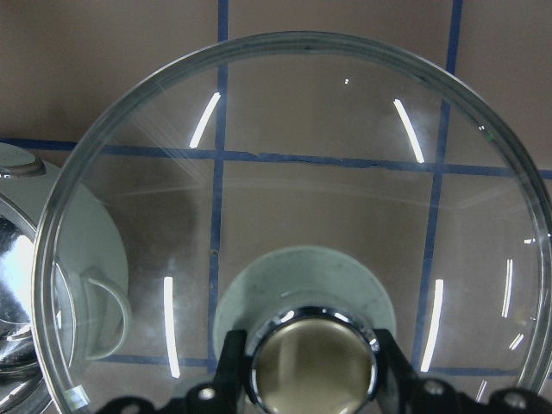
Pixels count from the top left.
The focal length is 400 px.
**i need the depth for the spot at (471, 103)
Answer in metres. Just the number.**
0.176

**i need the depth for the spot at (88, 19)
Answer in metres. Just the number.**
0.395

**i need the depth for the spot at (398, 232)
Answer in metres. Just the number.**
0.440

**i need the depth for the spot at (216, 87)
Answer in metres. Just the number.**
0.408

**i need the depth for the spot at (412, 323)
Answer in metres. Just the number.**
0.458

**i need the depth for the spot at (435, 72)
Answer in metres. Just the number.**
0.172

